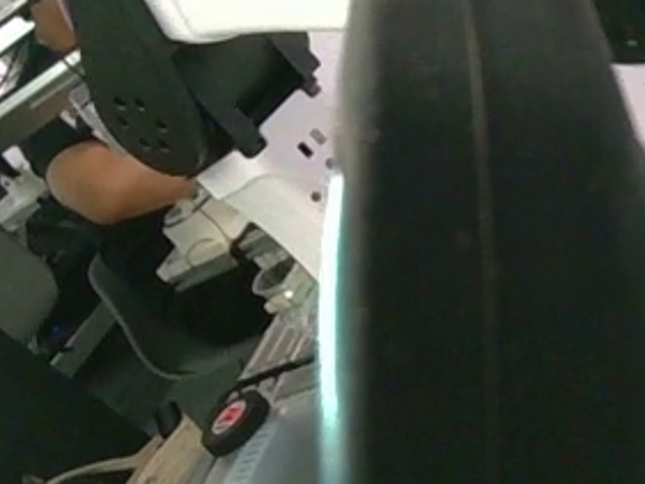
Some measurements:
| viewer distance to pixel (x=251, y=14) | 400 millimeters. |
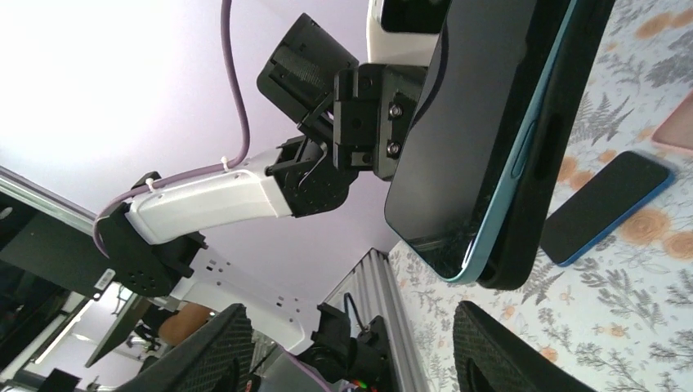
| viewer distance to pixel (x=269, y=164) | 334 millimeters. |
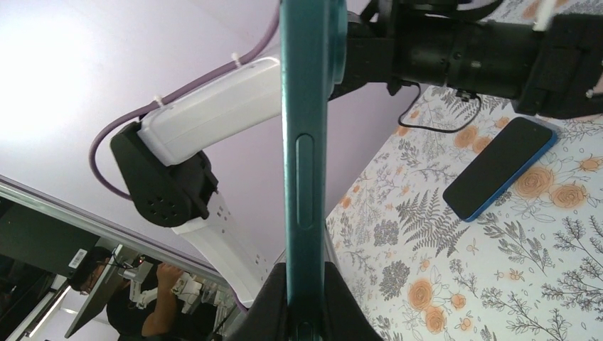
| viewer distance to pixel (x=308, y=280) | 70 millimeters. |
